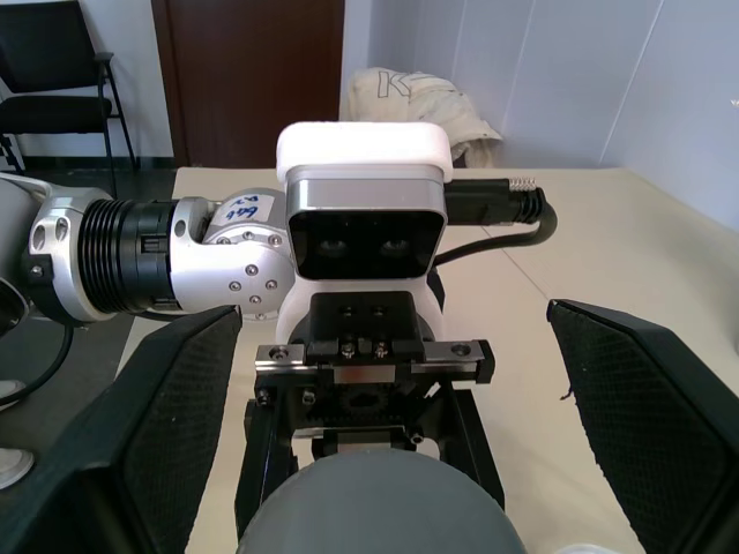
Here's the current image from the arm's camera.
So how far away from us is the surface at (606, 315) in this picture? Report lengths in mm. ~85 millimeters.
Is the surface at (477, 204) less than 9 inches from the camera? Yes.
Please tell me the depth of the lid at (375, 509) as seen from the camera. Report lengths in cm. ~7.1 centimeters.
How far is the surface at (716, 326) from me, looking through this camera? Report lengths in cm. ~47.3 centimeters.
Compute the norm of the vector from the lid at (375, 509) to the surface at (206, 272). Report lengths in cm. ~15.9 centimeters.
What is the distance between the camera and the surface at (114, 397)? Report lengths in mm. ~64 millimeters.
